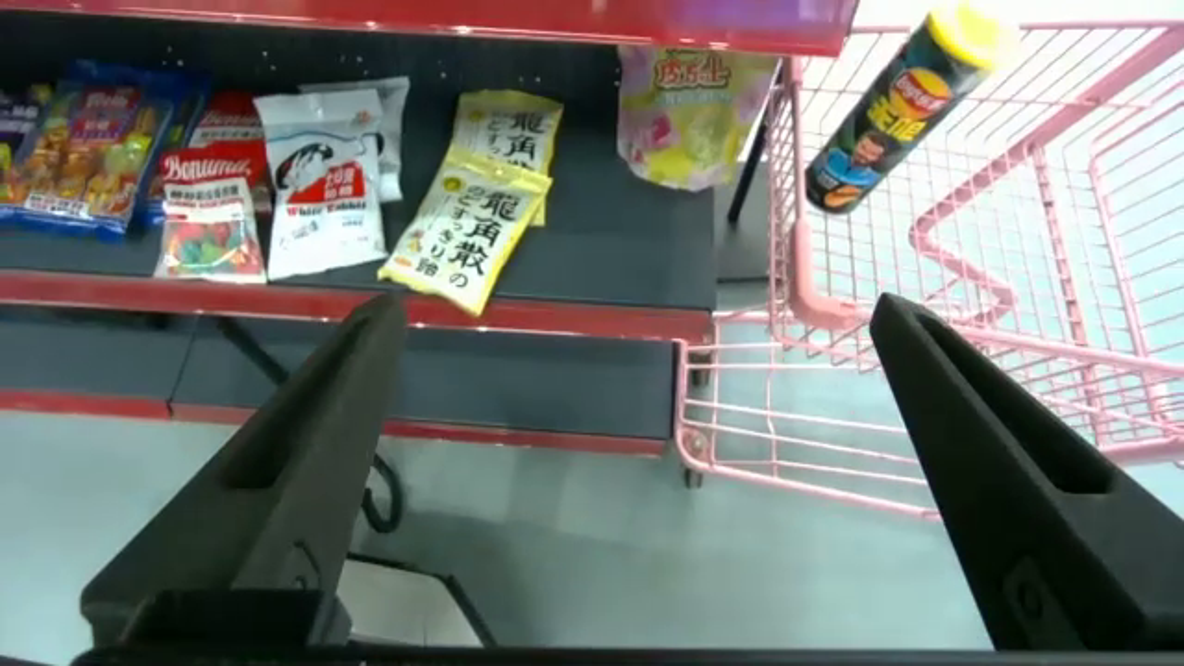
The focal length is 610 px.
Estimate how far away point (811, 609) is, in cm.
103.3
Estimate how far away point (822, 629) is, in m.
1.023
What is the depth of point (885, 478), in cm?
105.8
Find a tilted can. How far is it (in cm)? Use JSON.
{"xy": [888, 111], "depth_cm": 49.9}
